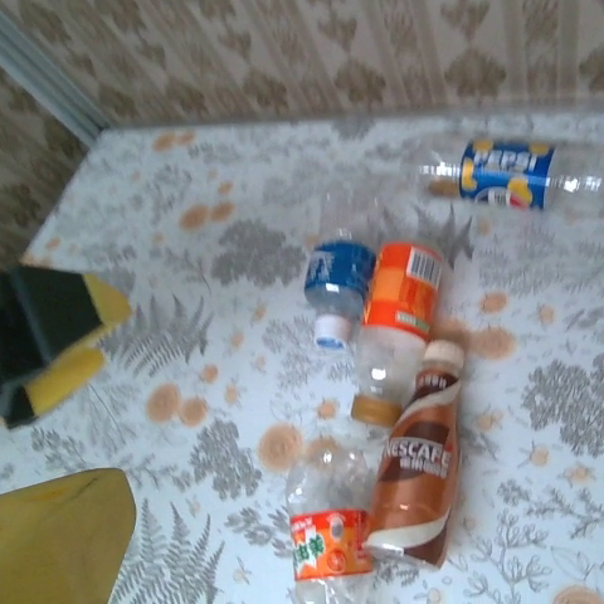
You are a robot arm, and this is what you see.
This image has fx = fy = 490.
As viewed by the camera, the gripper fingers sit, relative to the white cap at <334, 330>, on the right.
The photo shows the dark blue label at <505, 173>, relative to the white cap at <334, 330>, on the right.
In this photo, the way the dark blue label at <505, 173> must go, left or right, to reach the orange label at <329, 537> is left.
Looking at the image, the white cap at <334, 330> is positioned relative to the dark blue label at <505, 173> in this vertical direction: down.
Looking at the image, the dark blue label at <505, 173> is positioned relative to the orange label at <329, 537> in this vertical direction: up.
